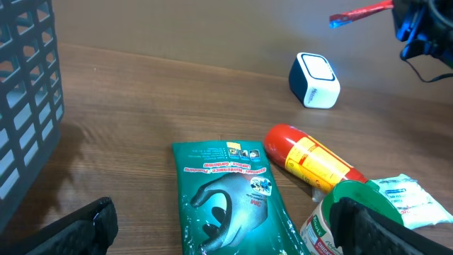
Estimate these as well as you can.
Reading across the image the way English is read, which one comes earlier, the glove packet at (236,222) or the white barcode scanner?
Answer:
the glove packet
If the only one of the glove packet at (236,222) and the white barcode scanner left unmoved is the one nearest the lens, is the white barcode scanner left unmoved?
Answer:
no
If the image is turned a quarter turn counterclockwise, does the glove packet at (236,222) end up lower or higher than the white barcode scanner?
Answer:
lower
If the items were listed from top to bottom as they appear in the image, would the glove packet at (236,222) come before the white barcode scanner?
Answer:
no
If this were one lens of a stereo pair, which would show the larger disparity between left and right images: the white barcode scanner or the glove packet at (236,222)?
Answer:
the glove packet
